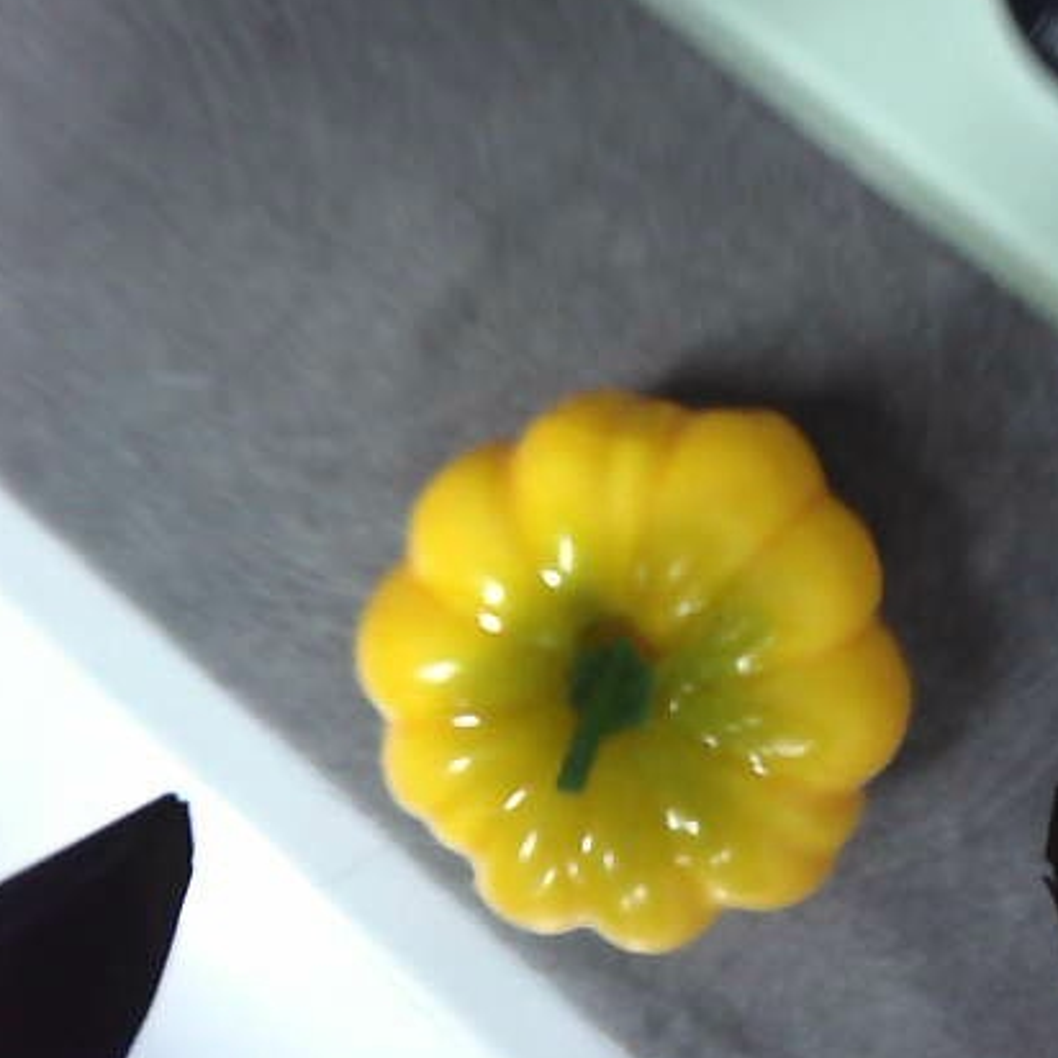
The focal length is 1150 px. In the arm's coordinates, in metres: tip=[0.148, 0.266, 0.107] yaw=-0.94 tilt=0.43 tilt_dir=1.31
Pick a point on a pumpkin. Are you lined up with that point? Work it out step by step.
Pumpkin: pixel (630, 666)
Spot straight below the gripper: (709, 748)
Error right in the image ≈ -0.011 m
Error up in the image ≈ 0.012 m
Image right, in the arm's axes = (cos(yaw), sin(yaw)) = (cos(-0.94), sin(-0.94)) = (0.590, -0.808)
Image up, in the arm's axes = (-sin(yaw), cos(yaw)) = (0.808, 0.590)
Move = error right × image right + error up × image up = -0.011 × (0.590, -0.808) + 0.012 × (0.808, 0.590) = (0.003, 0.016) m
Goal = tip + move = (0.148, 0.266) + (0.003, 0.016) = (0.151, 0.282) m
Distance to move = √(0.003² + 0.016²) = 0.016 m
Lined up (within 0.02 m)? 0.016 < 0.02, so yes
